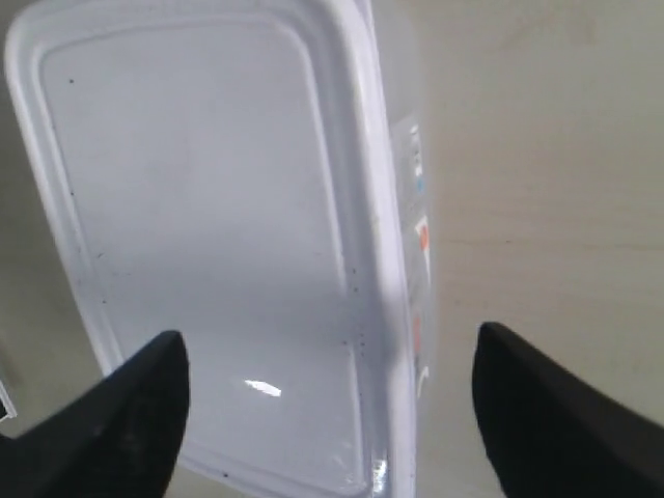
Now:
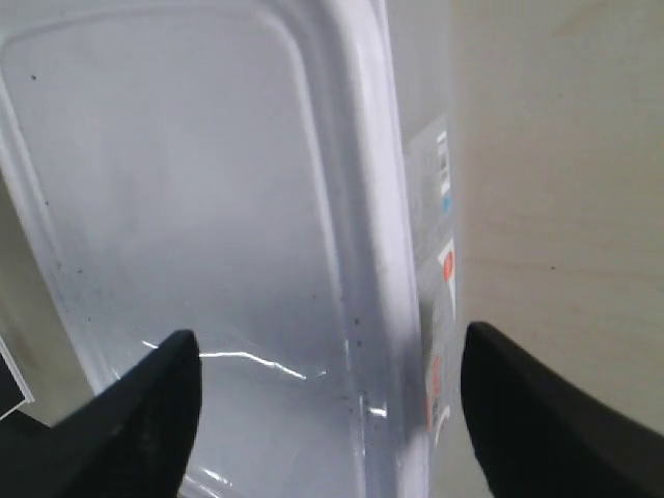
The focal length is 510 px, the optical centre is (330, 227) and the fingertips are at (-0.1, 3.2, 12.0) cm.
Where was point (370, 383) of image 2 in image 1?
[365, 326]
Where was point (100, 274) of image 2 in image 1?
[120, 257]
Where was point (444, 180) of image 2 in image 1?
[417, 164]
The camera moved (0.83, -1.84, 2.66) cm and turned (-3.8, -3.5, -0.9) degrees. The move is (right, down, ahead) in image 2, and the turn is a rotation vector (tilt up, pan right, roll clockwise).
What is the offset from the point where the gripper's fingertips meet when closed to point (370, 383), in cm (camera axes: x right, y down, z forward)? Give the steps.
Match in image 1: (365, 326)
Lens distortion: small
With the camera's turn undone = (365, 326) rotated by (3.8, 3.5, 0.9) degrees = (395, 293)
Disparity in y = 293 − 383 = -90 px
Pixels from centre = 293 − 227 = 66 px
Depth = (focal length × move down − pixels from centre × move ahead) ÷ disparity = (510 × (-1.84) − 66 × 2.66) ÷ (-90) = (-938.4 − 175.56) ÷ (-90) = -1113.96 ÷ (-90) = 12.4 cm
Right of the camera = (x − centre x) × depth ÷ focal length = (370 − 330) × 12.4 ÷ 510 = 1.0 cm
Down from the camera = (y − centre y) × depth ÷ focal length = (383 − 227) × 12.4 ÷ 510 = 3.8 cm
Offset = (right, down, depth) − fingertips = (1.0, 3.8, 12.4) − (-0.1, 3.2, 12.0) = (1.1, 0.6, 0.4) cm
Is that point where the fingertips would close? yes
